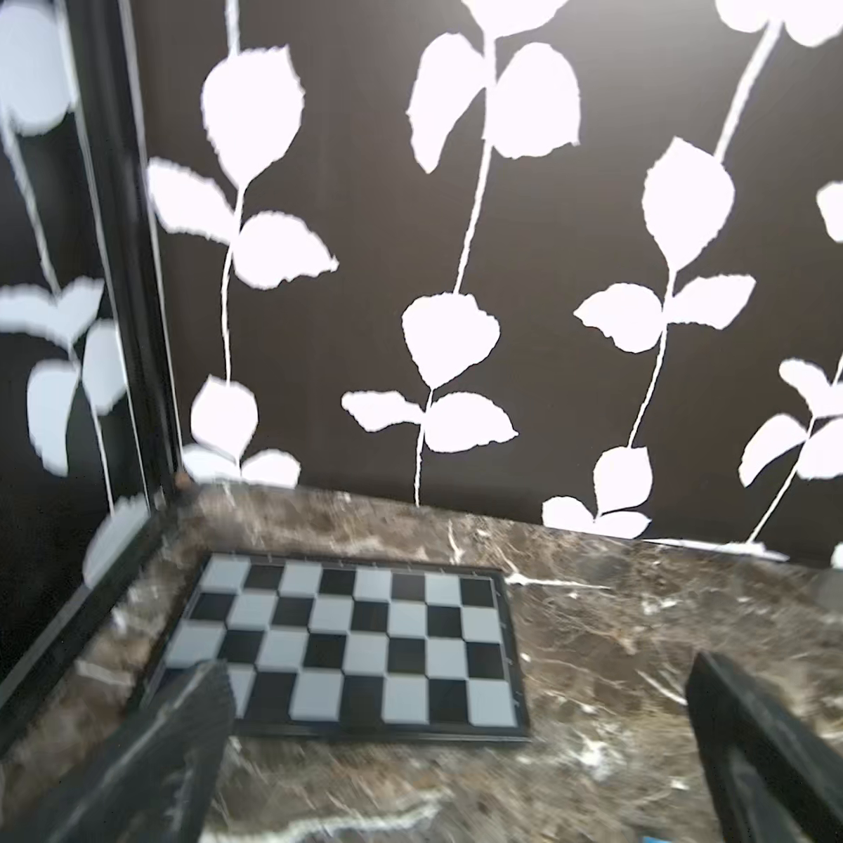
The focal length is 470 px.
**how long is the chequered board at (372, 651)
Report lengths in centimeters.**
26.7 cm

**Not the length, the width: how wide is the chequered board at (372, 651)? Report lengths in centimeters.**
13.7 cm

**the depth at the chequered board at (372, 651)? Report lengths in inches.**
14.6 in

